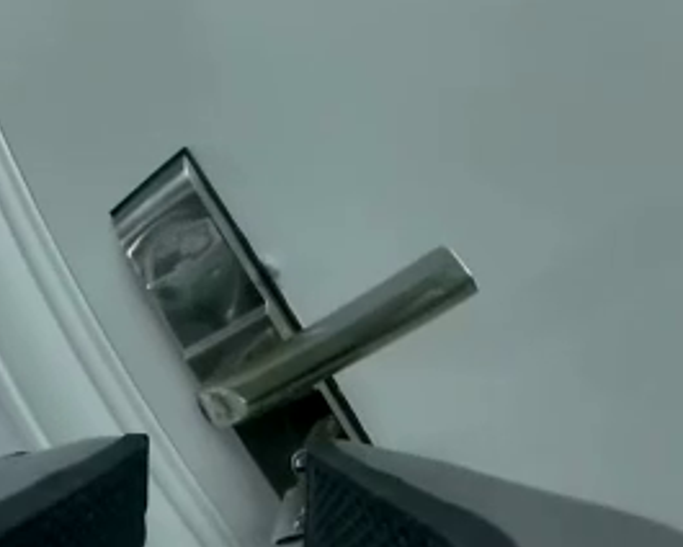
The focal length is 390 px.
The camera's distance to the spot at <467, 457> comes out to 22 centimeters.
Of the spot at <493, 287> and the spot at <181, 488>, the more distant from the viewpoint is the spot at <181, 488>.
The spot at <55, 37> has a depth from the camera of 20 centimeters.
Seen from the camera, the spot at <413, 437> lies at a depth of 22 centimeters.
The camera is separated from the spot at <186, 393> by 24 centimeters.
As the crow flies, the spot at <181, 488> to the spot at <186, 393> is 8 centimeters.
